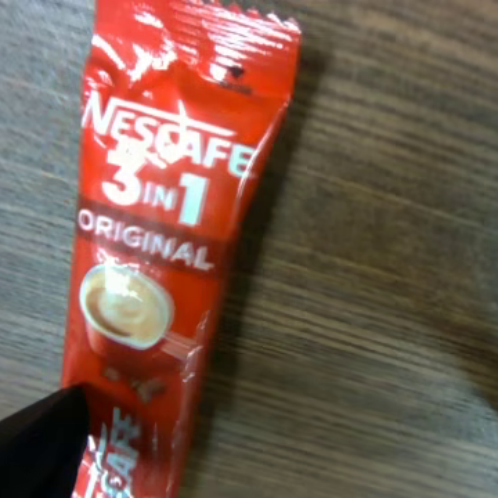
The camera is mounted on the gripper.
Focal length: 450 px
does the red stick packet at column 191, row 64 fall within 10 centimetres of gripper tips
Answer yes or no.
Yes
